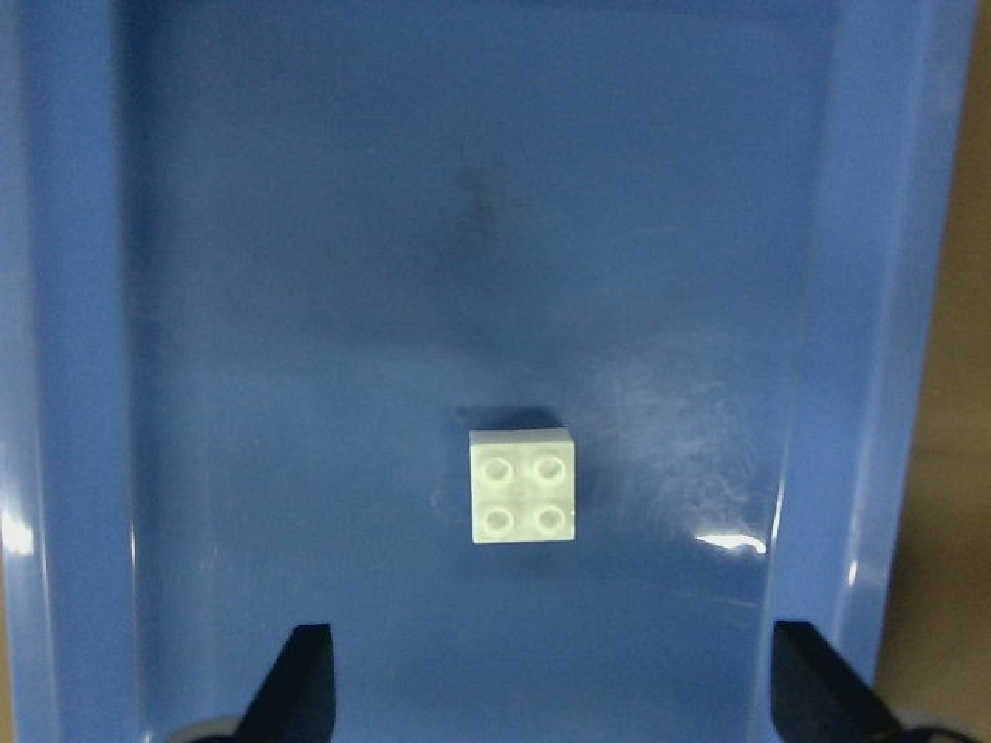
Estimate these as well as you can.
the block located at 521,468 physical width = 0.032 meters
